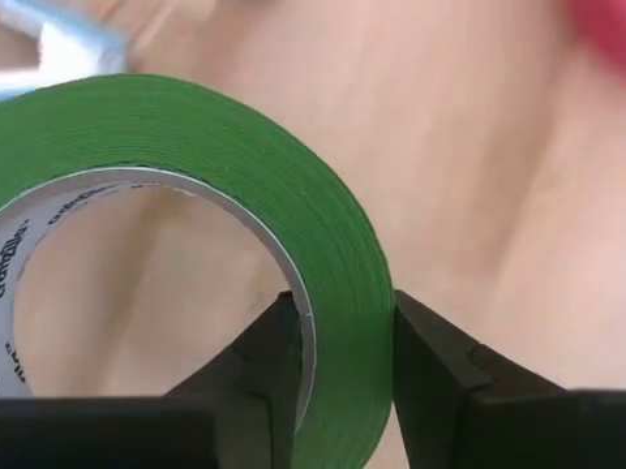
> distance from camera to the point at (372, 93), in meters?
0.166 m.
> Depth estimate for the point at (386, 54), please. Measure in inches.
6.5 in.
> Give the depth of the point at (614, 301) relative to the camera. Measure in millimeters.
178 mm.
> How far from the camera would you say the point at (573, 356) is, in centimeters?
17.7 cm.
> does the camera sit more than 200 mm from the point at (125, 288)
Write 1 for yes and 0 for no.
0
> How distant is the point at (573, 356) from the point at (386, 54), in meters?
0.146 m.
